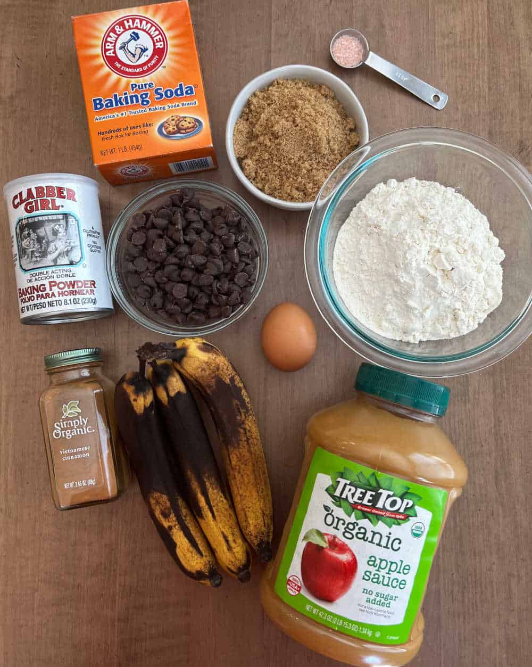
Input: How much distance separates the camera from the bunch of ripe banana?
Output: 0.428 m
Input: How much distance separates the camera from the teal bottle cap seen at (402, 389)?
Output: 0.392 m
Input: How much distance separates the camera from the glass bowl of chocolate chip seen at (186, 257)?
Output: 0.432 m
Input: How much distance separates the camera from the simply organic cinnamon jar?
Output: 0.431 m
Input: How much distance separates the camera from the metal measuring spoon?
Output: 0.469 m
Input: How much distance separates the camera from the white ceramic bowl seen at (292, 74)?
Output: 0.451 m
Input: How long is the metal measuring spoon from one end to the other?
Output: 0.102 m
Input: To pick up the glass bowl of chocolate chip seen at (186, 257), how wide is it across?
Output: 0.118 m
